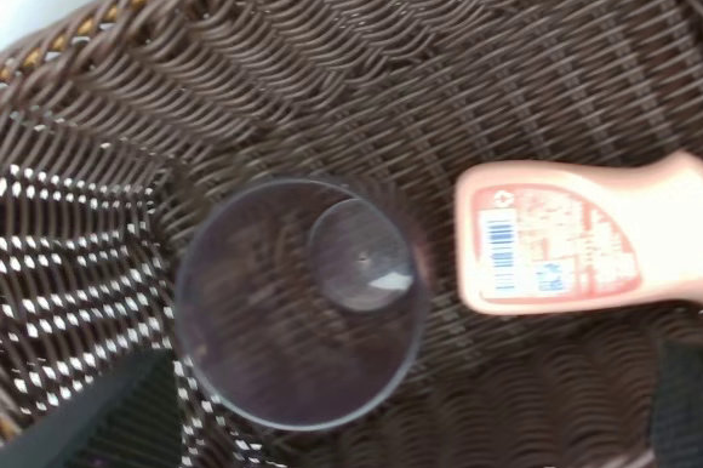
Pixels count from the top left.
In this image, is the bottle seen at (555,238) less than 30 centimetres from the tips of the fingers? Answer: Yes
